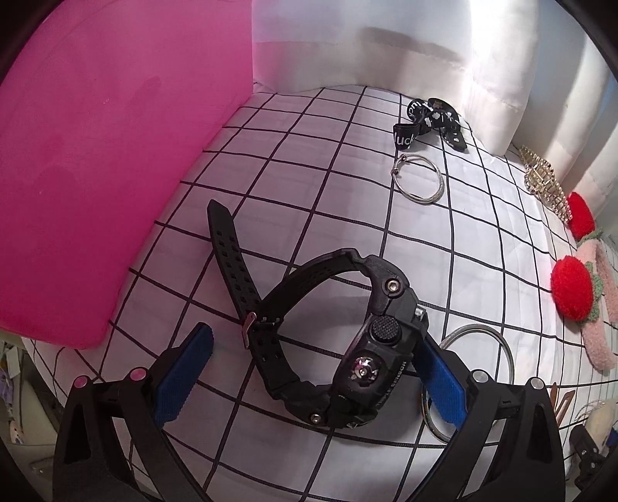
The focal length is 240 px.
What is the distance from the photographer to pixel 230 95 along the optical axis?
0.17m

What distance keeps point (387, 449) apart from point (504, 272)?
136 millimetres

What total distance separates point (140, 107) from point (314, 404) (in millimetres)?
162

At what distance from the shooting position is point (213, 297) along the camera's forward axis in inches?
4.70

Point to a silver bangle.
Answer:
(510, 358)

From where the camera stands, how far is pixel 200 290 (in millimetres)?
121

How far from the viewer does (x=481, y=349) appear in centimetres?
10.3

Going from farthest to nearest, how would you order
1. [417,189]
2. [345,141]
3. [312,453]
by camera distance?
1. [345,141]
2. [417,189]
3. [312,453]

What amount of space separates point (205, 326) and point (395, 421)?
0.342ft

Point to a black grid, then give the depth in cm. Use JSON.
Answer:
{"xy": [332, 162], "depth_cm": 16.5}

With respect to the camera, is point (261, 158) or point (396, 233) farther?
point (261, 158)

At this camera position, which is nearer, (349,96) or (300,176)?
(300,176)

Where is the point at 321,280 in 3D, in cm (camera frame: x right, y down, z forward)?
(0.5, 0.9, 9.4)

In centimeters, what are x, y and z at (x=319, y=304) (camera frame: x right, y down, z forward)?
(0.5, 2.3, 11.8)

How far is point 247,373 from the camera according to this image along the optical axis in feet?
0.33

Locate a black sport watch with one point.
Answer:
[348, 348]

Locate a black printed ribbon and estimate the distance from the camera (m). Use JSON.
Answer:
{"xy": [429, 124], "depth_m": 0.165}

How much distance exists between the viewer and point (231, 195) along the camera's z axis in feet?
0.50

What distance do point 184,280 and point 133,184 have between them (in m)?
0.07

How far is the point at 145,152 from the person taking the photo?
0.10 m

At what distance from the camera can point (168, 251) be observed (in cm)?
13.2
